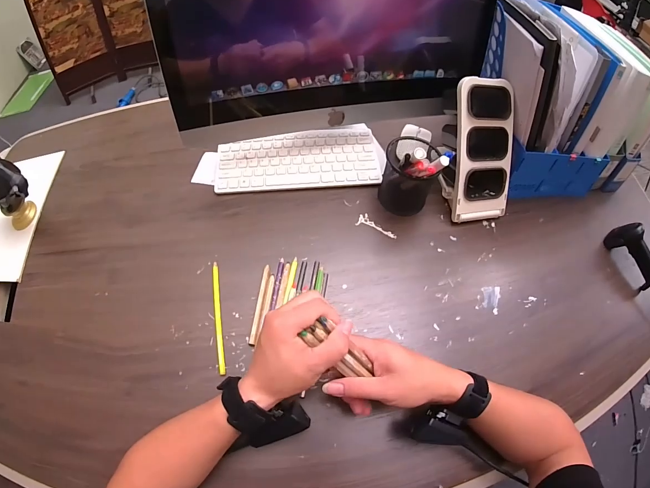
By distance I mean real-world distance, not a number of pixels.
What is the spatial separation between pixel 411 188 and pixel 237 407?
40.6 cm

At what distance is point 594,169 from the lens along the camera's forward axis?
20.13 inches

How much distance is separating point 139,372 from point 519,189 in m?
0.687

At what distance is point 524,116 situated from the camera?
0.442 meters

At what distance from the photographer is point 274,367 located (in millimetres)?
290

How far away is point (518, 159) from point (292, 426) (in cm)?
51.2

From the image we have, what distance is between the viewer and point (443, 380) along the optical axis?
311 millimetres

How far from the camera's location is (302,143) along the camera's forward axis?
1.897 feet

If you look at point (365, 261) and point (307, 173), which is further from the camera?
point (307, 173)

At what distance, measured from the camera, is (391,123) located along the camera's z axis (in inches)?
25.59

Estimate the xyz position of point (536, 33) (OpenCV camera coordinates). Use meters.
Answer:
(0.303, -0.275, 0.334)

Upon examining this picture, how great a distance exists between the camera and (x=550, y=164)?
49.5 centimetres

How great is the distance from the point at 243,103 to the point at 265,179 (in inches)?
11.81

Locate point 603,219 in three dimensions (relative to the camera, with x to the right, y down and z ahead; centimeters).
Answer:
(63.1, -2.8, 57.1)

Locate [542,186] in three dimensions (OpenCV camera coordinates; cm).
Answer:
(42.7, -9.8, 55.6)

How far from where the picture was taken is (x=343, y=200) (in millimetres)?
547

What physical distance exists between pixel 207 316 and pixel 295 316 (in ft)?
0.634

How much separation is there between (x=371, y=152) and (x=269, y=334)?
1.312ft

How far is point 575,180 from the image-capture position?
53.5 centimetres
